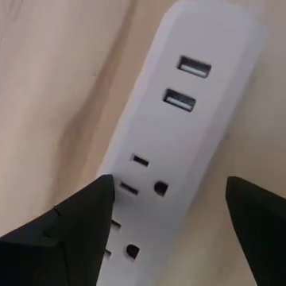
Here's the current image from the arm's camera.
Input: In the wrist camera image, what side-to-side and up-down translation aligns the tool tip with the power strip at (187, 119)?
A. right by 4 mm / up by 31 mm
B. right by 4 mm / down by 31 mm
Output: A
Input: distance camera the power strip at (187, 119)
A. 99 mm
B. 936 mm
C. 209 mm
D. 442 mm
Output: A
